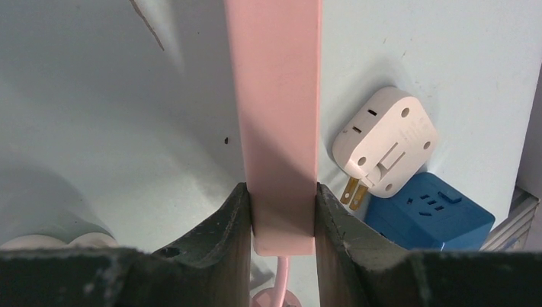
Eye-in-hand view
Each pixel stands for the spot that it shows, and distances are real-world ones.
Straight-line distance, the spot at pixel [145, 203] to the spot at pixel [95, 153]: 34 millimeters.
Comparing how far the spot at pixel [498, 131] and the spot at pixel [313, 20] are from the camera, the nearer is the spot at pixel [313, 20].
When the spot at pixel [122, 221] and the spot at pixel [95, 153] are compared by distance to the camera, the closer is the spot at pixel [95, 153].
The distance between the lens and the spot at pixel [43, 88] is 114 millimeters.
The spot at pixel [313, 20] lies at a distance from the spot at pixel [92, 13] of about 72 millimeters.
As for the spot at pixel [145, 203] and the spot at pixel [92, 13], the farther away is the spot at pixel [145, 203].
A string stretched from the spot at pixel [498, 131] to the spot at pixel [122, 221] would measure 295 millimeters.
